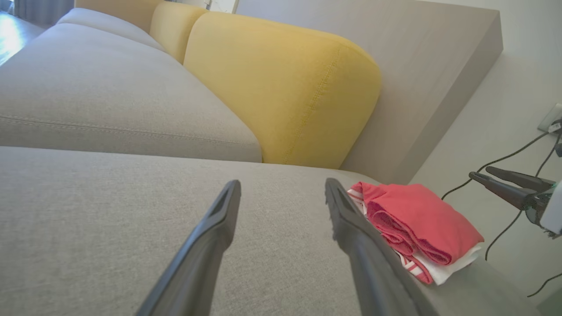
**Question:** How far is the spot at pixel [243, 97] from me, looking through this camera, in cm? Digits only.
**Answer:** 75.4

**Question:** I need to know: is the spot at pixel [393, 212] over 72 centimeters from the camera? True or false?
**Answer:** false

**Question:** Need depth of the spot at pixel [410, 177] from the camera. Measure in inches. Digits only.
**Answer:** 32.8

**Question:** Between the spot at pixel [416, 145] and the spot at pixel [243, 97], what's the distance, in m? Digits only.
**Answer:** 0.592

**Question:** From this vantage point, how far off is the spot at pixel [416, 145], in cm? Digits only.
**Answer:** 67.1

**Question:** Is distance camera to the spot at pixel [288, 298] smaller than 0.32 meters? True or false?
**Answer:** true

